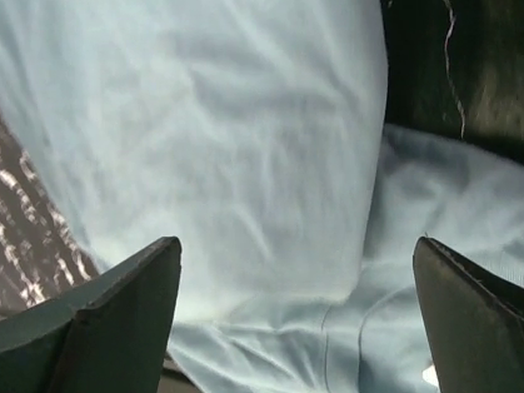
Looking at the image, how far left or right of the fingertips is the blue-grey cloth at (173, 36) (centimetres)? 7.1 cm left.
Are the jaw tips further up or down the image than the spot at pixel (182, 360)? Up.
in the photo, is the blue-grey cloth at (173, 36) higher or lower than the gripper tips Higher.
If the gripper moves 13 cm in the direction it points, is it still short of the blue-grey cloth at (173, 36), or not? Yes.
